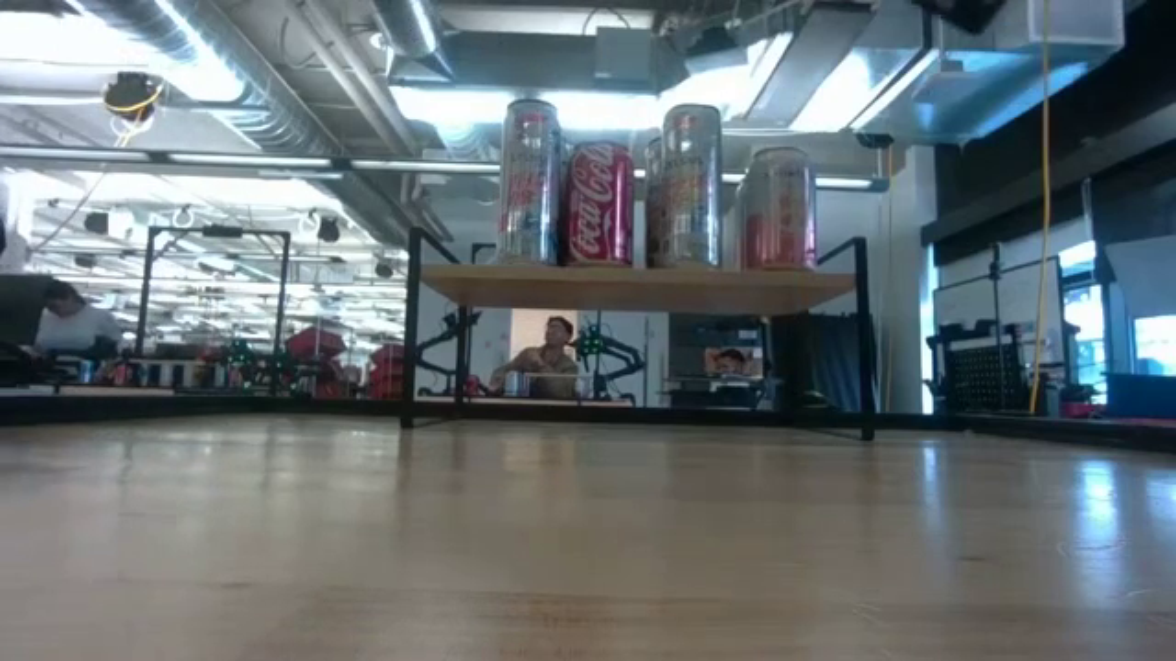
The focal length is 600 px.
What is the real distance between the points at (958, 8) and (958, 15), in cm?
0.5
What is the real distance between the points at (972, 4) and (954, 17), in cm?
1.3
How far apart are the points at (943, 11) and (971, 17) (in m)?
0.01
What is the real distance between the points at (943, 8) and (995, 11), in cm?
2.9
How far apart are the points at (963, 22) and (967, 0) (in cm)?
1.5
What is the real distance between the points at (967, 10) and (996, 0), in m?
0.02
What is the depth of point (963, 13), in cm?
35.5
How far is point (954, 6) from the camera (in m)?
0.36
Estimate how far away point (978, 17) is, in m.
0.35
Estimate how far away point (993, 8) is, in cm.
33.7
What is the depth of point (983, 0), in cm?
35.4
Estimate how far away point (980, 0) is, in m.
0.36
